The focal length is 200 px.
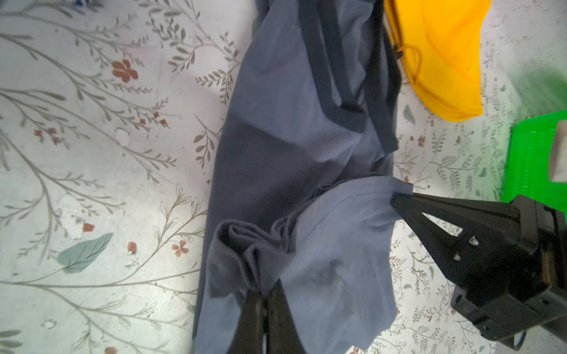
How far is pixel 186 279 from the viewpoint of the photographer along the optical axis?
159 mm

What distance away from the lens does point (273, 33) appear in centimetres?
16.2

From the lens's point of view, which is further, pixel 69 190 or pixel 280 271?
pixel 69 190

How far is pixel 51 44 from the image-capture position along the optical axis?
11.9 cm

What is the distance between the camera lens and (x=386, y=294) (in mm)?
232

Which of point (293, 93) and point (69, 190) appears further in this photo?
point (293, 93)

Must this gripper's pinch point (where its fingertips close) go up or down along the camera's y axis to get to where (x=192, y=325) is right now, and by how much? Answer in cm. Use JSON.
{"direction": "down", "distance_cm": 6.5}

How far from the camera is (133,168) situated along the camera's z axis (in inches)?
5.51

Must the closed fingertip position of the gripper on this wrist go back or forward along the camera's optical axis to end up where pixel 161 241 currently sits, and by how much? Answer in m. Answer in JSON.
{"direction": "forward", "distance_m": 0.056}

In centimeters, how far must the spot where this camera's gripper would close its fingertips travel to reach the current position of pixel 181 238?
9.1

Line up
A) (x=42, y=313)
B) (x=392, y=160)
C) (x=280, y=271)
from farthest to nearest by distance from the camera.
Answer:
(x=392, y=160), (x=42, y=313), (x=280, y=271)

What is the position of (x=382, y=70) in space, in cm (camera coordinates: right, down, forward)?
(11.6, -10.0, 20.1)

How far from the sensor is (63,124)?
0.406ft

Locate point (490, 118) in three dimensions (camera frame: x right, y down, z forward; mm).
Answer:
(383, -92, 341)

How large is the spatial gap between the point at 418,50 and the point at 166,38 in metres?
0.263

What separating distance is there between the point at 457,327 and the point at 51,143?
0.583 metres

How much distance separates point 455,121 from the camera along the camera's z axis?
0.970 feet

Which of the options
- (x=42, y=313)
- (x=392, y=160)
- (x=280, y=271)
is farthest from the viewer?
(x=392, y=160)

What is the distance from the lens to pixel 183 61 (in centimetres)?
14.7

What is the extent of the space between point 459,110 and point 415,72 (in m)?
0.116

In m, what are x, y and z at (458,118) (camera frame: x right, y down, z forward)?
(0.285, -0.079, 0.295)

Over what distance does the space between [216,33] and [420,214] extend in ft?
0.759

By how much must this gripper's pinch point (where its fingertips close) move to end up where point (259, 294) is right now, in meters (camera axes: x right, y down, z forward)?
(-0.003, -0.007, -0.017)

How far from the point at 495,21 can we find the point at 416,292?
42.7cm

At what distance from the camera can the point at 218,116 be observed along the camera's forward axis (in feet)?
0.523

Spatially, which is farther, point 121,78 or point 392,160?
point 392,160

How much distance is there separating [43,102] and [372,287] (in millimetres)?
312
